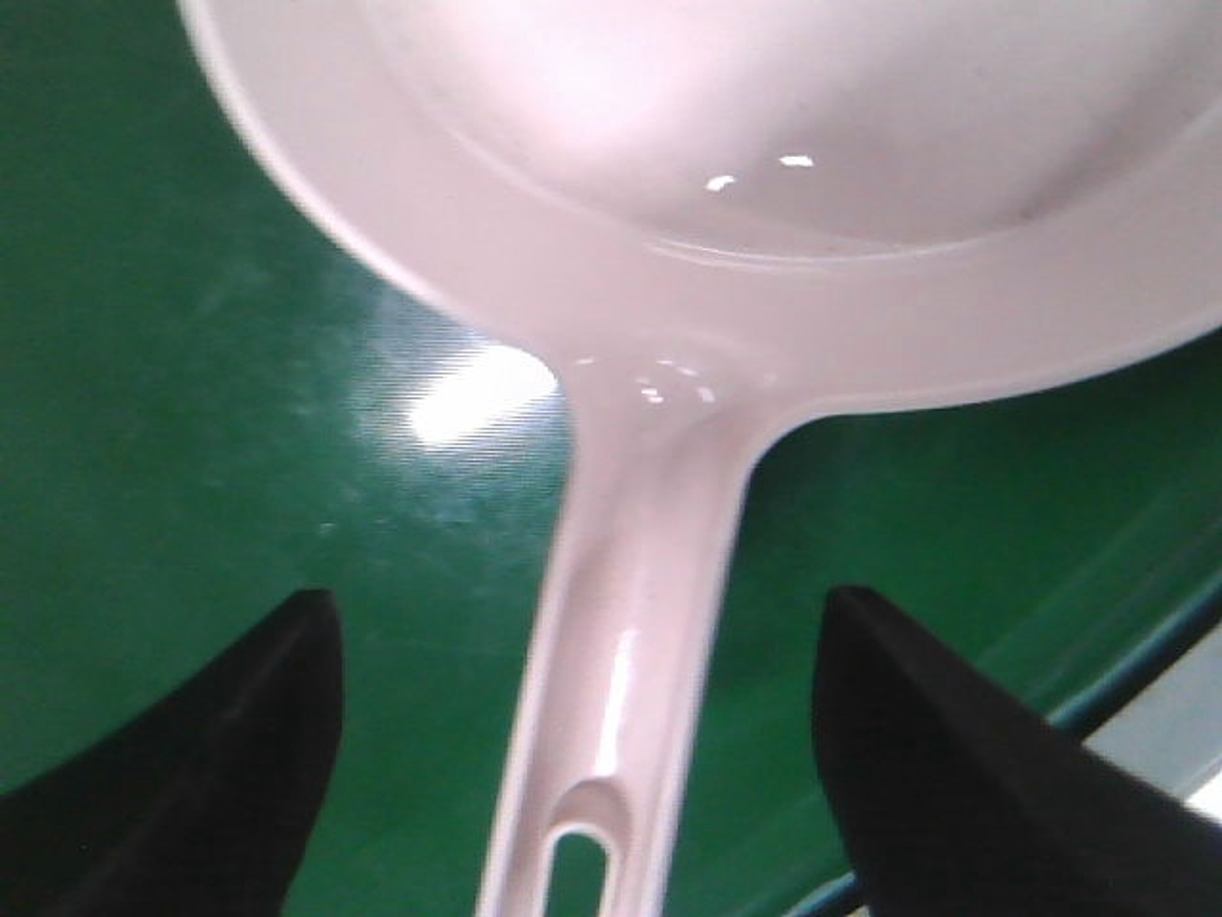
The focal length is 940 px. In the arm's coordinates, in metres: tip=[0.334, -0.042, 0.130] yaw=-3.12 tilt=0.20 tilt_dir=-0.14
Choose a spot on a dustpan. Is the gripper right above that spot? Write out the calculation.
Dustpan: at (631, 648)
Where the gripper would land: (623, 530)
Gap right in the picture ≈ 0.003 m
Gap up in the picture ≈ -0.020 m
Picture right, in the arm's axes = (cos(yaw), sin(yaw)) = (cos(-3.12), sin(-3.12)) = (-1.000, -0.022)
Picture up, in the arm's axes = (-sin(yaw), cos(yaw)) = (0.022, -1.000)
Move = gap right * picture right + gap up * picture up = 0.003 * (-1.000, -0.022) + (-0.020) * (0.022, -1.000) = (-0.003, 0.020) m
New position = tip + move = (0.334, -0.042) + (-0.003, 0.020) = (0.331, -0.022) m
Length of the move = sqrt((-0.003)^2 + 0.020^2) = 0.02022 m
Lined up (within 0.02 m)? 0.02022 >= 0.02, so no
